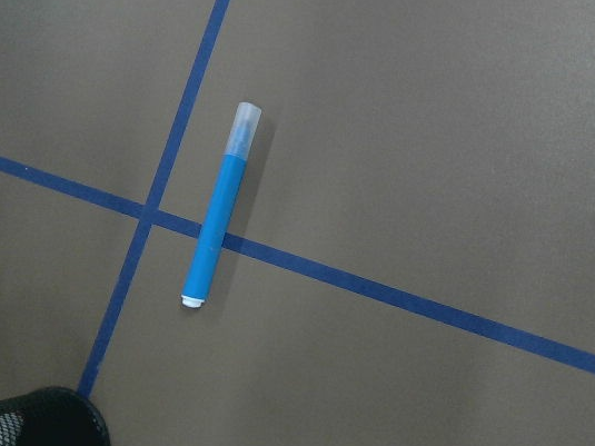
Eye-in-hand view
(1) Need depth of pixel (52, 308) from the camera. Use inches. Digits only.
Solution: 13.9
(2) Need depth of pixel (553, 151) from the camera. Use inches. Digits only.
Solution: 11.6
(3) Need depth of pixel (39, 256) from the camera. Use inches. Digits only.
Solution: 14.2
(4) Need depth of pixel (154, 314) from the camera. Use inches. Digits only.
Solution: 13.2
(5) Need depth of pixel (185, 291) from the camera. Use inches. Digits only.
Solution: 12.6
(6) Need depth of pixel (497, 3) from the camera. Use inches. Digits only.
Solution: 12.3
